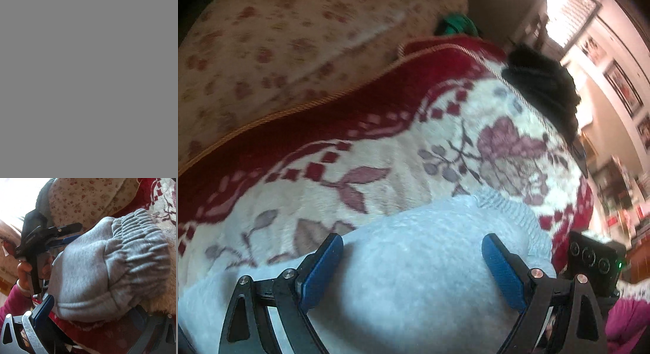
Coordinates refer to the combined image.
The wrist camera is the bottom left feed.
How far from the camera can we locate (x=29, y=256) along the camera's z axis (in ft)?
0.444

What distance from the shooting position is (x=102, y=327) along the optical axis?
0.361ft

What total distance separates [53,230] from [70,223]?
18.51 inches

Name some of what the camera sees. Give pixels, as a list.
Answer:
- pants [90,272]

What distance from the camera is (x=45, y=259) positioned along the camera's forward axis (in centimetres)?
17.2

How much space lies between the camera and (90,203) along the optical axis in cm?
37.3

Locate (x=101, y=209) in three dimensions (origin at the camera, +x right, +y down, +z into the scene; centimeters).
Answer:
(6.9, -29.9, 35.9)

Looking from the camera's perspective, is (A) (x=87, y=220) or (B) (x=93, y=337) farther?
(A) (x=87, y=220)

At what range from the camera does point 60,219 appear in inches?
21.24

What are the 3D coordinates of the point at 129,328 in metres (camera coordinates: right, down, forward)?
(0.058, 0.087, 0.081)

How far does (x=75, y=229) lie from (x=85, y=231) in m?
0.386

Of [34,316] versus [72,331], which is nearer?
[34,316]

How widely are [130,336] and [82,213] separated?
55.3 cm

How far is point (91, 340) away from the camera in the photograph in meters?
0.107

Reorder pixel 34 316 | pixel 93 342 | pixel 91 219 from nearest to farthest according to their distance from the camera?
pixel 34 316 → pixel 93 342 → pixel 91 219

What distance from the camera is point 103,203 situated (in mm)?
335

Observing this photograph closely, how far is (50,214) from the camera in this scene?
0.544m

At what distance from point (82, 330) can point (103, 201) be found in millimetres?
515
